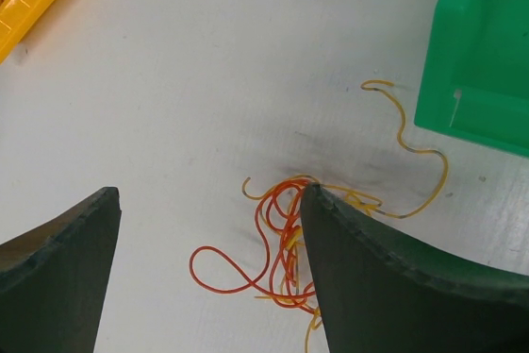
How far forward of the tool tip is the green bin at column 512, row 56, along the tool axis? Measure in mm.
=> 74 millimetres
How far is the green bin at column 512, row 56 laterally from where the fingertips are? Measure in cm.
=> 14.4 centimetres to the right
